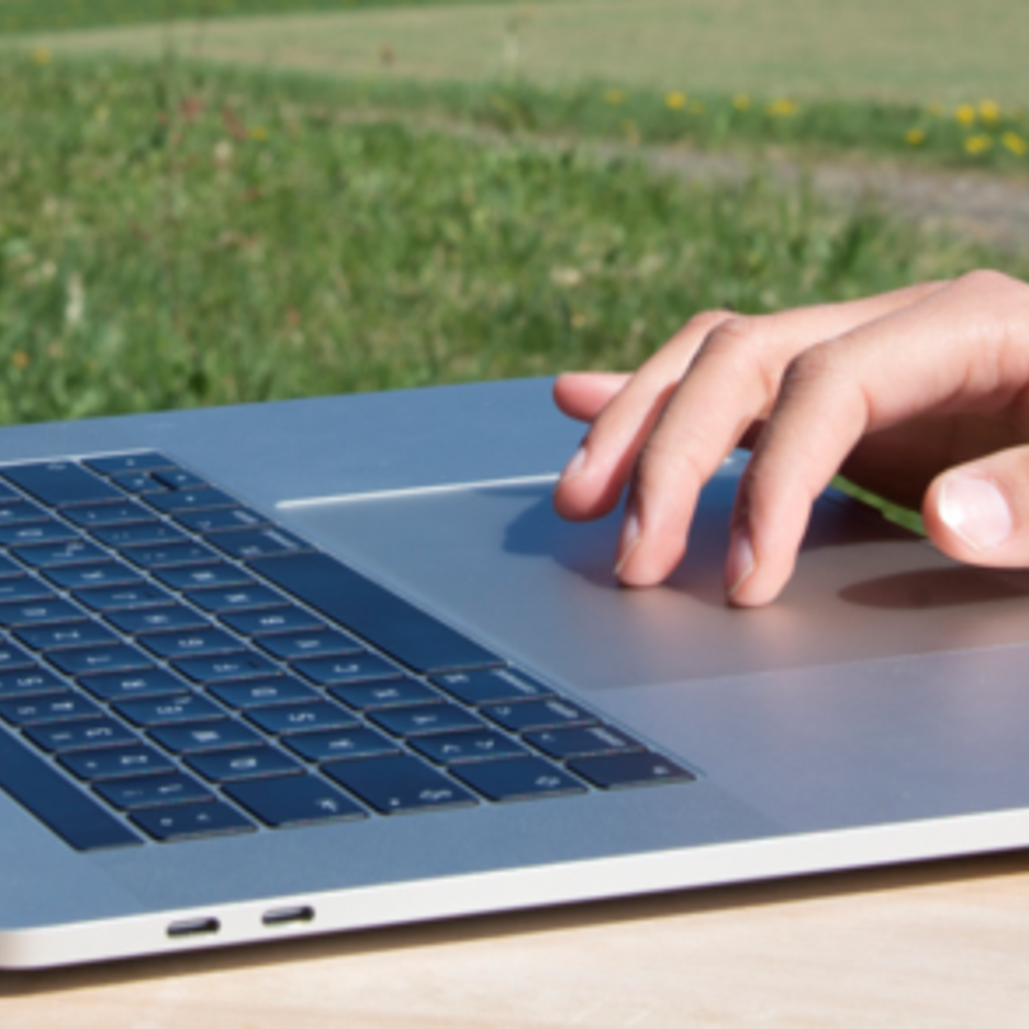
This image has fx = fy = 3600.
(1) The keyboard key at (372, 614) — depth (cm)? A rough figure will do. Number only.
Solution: 66
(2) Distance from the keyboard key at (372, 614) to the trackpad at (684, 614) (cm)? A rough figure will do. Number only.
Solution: 6
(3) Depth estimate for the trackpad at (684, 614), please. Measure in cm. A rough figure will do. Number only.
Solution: 68
